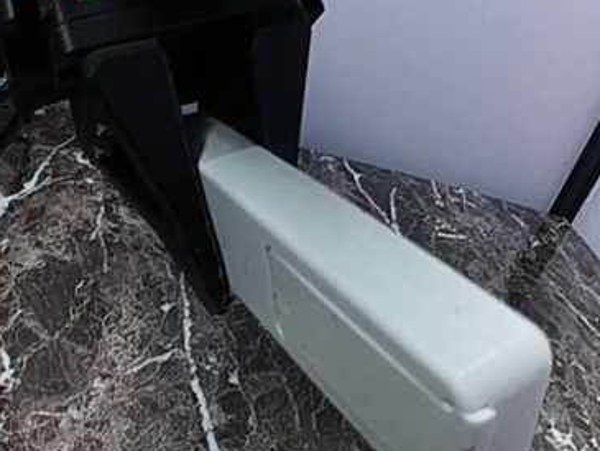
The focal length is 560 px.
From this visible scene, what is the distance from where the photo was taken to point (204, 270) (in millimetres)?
151

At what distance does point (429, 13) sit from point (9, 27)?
0.590 m

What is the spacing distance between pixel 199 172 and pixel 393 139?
1.964 feet

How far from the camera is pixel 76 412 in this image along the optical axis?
27.6 centimetres

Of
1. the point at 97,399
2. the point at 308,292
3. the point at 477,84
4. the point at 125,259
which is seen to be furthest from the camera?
the point at 477,84

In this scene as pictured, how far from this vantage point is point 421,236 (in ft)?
1.830

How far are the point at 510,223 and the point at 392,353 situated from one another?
629 mm

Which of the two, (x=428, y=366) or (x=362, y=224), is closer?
(x=428, y=366)

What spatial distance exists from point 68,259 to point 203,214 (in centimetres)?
26.7

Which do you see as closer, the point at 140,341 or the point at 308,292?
the point at 308,292

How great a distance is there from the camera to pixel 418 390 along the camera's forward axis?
79 millimetres

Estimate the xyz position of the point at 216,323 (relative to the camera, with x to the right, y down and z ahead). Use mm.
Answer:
(-56, 64, 369)

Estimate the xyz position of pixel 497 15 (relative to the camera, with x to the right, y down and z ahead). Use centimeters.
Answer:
(23.8, -26.6, 64.0)

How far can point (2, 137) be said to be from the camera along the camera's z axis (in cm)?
47.4

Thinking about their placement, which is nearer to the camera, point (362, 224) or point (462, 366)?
point (462, 366)

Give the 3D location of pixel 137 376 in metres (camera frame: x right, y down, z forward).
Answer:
(-0.096, 0.085, 0.310)

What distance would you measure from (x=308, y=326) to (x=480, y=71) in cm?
65.2

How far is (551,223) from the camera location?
71.7cm

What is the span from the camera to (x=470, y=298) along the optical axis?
3.37 inches

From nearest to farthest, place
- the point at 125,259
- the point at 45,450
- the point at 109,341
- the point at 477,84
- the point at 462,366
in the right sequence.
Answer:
the point at 462,366, the point at 45,450, the point at 109,341, the point at 125,259, the point at 477,84

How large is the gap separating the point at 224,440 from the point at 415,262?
0.233 meters

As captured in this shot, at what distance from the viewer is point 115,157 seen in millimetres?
165

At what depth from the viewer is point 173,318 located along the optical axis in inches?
14.13
